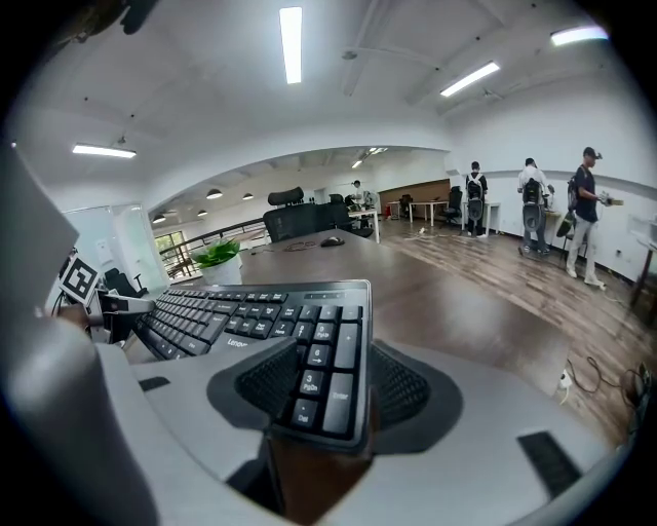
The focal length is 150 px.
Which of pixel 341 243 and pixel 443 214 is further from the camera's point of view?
pixel 443 214

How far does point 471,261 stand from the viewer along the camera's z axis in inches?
67.92

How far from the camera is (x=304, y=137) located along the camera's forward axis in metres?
2.455

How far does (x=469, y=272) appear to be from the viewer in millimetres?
1505

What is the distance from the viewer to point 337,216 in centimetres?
258.4

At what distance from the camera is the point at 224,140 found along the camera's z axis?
2211mm

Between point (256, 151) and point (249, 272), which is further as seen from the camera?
point (256, 151)

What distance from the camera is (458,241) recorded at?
2453 mm

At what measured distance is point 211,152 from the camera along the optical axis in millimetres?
2248

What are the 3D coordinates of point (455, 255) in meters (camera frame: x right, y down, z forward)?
(1.892, -0.134, 1.995)

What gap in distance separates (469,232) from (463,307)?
3.766m

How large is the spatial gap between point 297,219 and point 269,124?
2517mm

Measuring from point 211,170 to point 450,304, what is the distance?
3873mm

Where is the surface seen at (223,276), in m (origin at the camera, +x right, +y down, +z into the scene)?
(-0.269, 0.032, 0.345)

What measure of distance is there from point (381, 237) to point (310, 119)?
295.3 cm

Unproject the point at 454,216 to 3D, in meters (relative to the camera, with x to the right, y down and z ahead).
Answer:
(3.152, -1.223, 3.269)

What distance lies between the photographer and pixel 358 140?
2589 millimetres

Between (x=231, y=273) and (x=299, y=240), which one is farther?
(x=299, y=240)

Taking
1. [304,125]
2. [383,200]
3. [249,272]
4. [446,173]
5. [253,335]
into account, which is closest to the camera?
[253,335]

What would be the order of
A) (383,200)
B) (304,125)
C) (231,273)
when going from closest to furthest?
(231,273) < (304,125) < (383,200)

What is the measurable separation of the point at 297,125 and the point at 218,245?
331.1 centimetres

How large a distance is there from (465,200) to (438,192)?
1003mm

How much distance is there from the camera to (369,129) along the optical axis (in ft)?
8.299
